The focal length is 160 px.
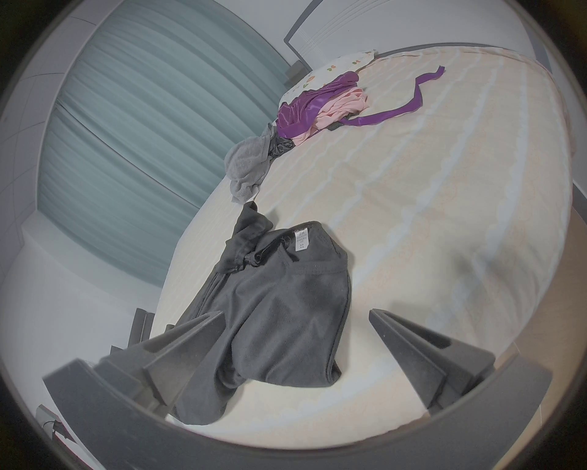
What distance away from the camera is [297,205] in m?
0.275

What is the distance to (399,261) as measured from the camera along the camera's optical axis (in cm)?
12.3

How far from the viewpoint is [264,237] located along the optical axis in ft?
0.869

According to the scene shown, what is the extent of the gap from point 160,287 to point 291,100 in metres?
2.975

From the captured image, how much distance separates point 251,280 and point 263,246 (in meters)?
0.058

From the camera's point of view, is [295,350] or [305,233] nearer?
[295,350]

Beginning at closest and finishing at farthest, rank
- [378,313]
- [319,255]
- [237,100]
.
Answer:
[378,313]
[319,255]
[237,100]

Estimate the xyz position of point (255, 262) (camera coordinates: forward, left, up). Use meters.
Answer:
(0.243, 0.058, -0.042)

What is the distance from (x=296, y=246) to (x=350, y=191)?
0.108 metres

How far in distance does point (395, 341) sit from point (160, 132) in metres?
1.877

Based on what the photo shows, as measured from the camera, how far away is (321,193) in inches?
9.64

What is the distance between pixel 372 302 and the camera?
0.123 m

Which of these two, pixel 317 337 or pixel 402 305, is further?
pixel 317 337

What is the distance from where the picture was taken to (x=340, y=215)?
0.650 ft

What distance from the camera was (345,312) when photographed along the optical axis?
0.429 feet

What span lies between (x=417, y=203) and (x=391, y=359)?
0.469ft

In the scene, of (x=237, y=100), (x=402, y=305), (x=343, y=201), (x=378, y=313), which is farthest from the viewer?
(x=237, y=100)

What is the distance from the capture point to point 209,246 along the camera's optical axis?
508mm

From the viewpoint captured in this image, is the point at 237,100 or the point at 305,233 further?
the point at 237,100

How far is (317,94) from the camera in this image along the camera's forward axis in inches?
13.09

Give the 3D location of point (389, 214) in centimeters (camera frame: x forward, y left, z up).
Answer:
(15.1, -10.2, 2.1)

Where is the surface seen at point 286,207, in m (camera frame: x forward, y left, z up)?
(0.293, 0.011, 0.051)

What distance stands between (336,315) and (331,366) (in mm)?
45
